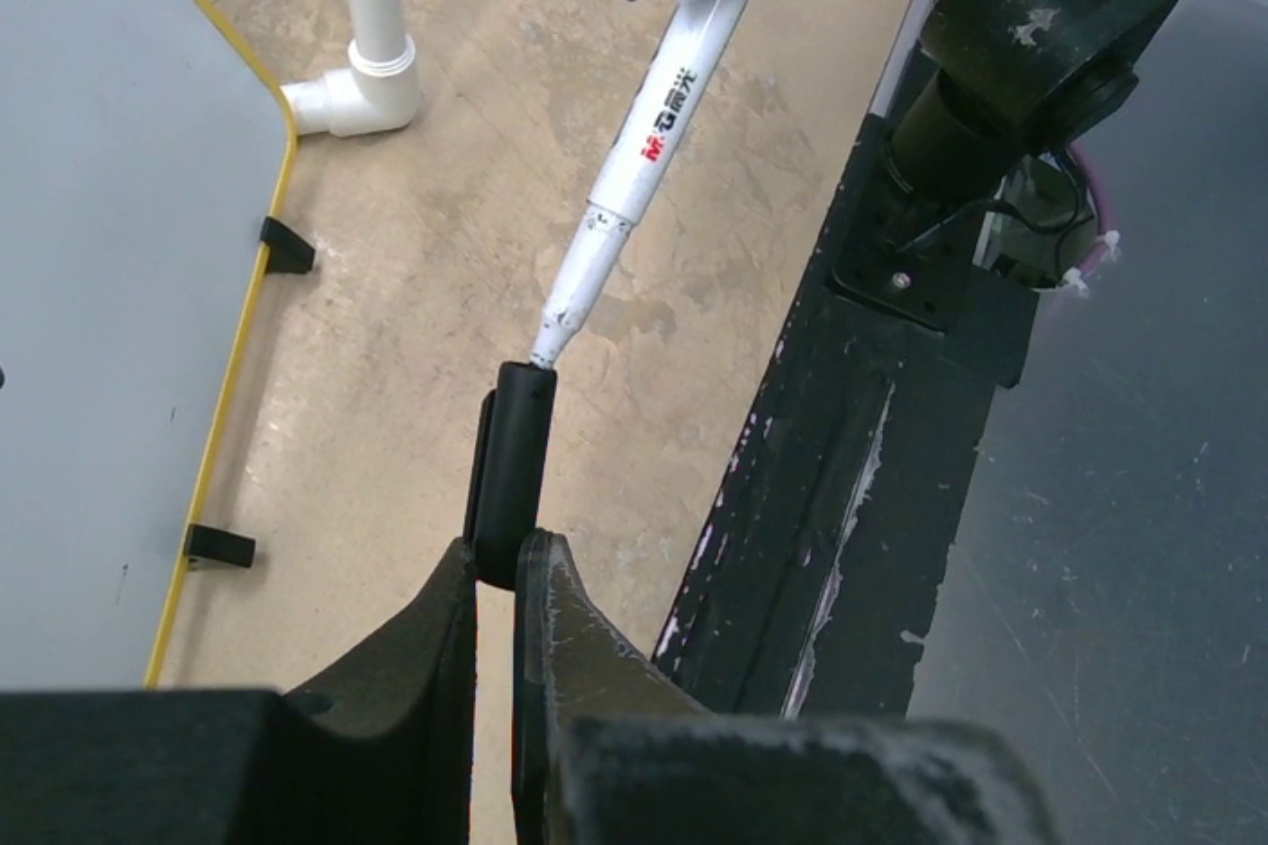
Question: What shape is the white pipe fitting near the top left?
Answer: An L-shaped elbow

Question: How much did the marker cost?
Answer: Can't tell from the photo

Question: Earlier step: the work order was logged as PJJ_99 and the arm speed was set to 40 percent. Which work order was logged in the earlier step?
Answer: The work order was logged as PJJ_99.

Question: What's the grasp width for the black marker cap seen at (516, 460)?
Answer: 0.5 inches

Question: What is the length of the black marker cap seen at (516, 460) at its widest or tallest, whichever is longer?
Answer: 1.6 inches

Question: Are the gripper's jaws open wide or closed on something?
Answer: Closed on something

